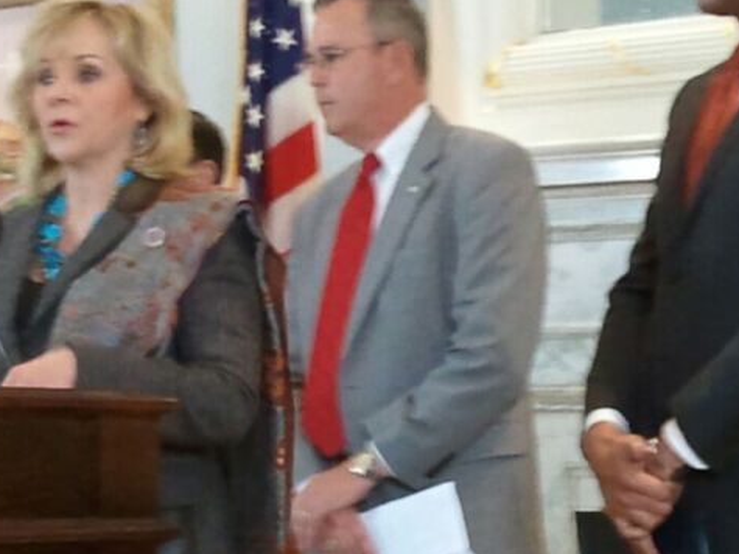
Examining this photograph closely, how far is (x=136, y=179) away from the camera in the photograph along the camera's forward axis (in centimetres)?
282

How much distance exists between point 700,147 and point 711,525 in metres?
0.48

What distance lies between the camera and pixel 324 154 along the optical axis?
4.48 metres

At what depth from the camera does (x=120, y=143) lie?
2842 mm

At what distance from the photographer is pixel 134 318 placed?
8.65ft

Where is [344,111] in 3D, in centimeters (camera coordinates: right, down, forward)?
(-4, -26, 307)

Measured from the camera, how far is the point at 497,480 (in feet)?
9.33

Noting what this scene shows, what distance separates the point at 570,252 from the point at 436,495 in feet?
4.60

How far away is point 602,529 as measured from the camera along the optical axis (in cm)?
241

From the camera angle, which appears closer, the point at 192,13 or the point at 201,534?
the point at 201,534

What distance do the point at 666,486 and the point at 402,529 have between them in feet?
1.97

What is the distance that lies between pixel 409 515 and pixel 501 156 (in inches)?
21.7

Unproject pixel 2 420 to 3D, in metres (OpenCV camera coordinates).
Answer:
(-0.38, 0.15, 2.08)

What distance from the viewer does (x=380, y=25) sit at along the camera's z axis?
3097 mm

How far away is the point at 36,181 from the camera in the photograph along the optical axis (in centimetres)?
289

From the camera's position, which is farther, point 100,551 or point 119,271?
point 119,271

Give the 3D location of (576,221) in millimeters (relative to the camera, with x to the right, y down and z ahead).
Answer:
(429, -114, 4088)

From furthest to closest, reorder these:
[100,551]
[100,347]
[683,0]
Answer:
[683,0]
[100,347]
[100,551]

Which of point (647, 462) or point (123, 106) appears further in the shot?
point (123, 106)

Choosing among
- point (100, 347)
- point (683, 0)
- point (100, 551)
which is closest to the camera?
point (100, 551)

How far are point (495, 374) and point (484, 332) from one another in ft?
0.21

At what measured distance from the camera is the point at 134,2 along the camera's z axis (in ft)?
16.2

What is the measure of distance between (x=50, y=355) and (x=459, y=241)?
2.20 feet
